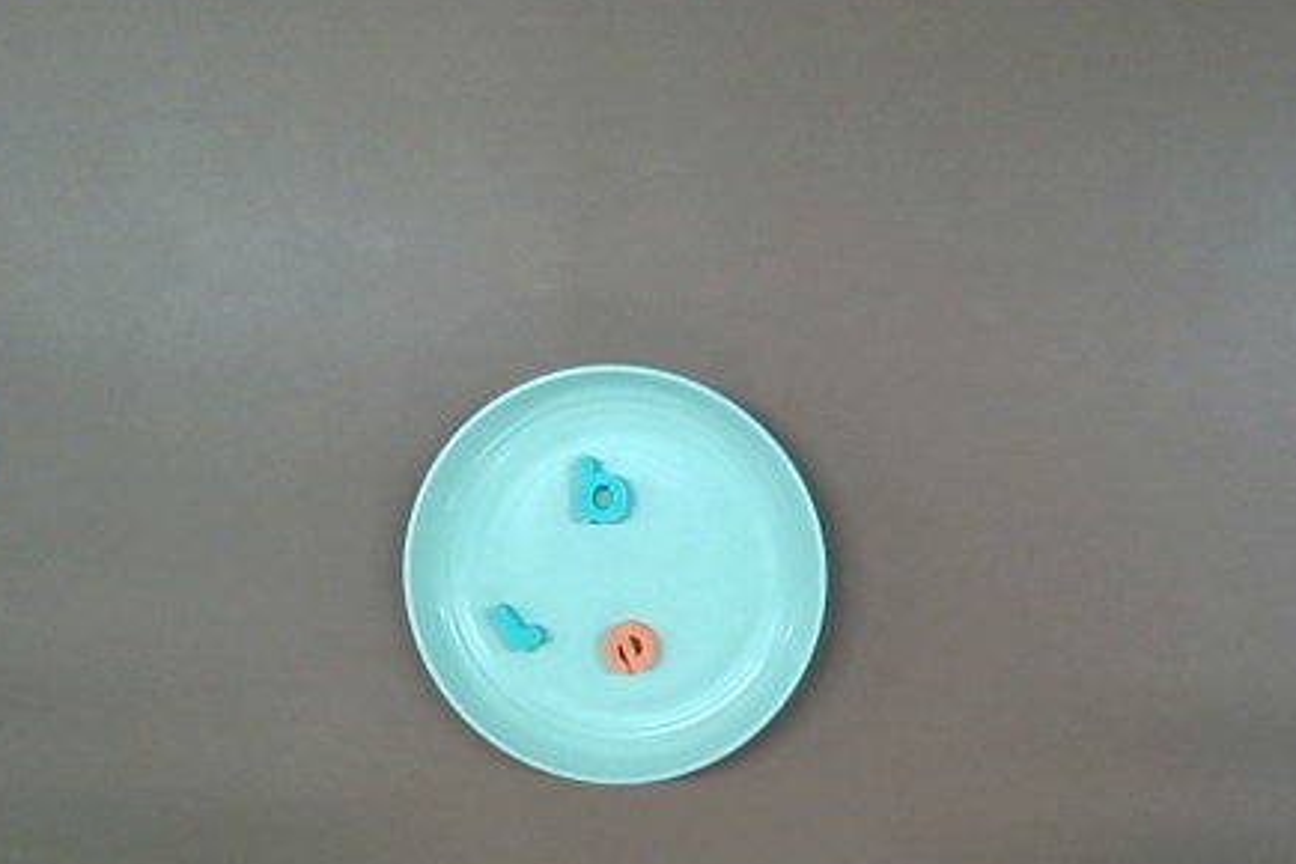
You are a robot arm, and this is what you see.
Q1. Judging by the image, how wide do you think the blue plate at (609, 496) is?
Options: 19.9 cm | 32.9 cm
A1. 19.9 cm

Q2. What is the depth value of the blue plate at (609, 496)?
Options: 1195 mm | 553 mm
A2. 553 mm

